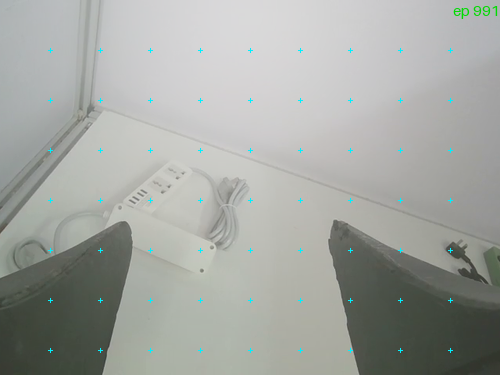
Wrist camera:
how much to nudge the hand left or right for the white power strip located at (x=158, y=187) left by 12.3 cm
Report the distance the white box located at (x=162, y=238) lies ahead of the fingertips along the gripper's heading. 17.1 cm
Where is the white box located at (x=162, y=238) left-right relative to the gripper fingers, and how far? left by 10.0 cm
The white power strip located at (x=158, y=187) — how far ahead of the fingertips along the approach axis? 28.0 cm
